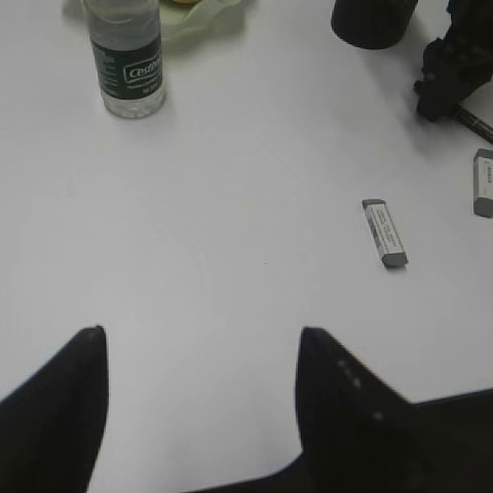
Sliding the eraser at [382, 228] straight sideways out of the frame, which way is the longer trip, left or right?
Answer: Left
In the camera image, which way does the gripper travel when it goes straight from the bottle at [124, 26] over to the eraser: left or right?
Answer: Right
